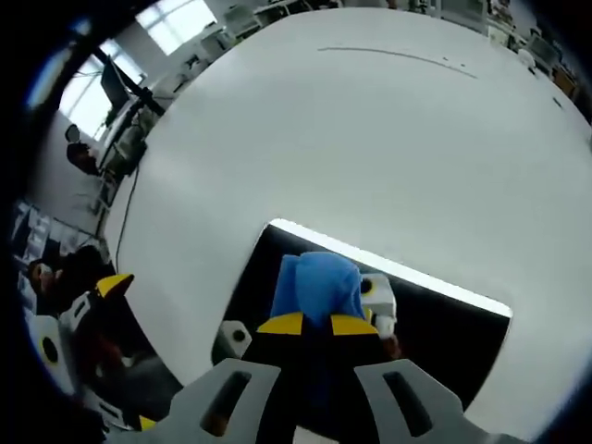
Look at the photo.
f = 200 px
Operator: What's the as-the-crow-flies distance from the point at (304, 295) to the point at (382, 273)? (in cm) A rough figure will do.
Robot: 6 centimeters
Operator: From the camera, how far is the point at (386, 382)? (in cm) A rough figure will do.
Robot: 5 centimeters
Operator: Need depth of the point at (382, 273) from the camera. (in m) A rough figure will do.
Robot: 0.13 meters
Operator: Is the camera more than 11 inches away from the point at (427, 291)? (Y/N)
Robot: N
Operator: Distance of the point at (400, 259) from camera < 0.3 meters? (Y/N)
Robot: Y
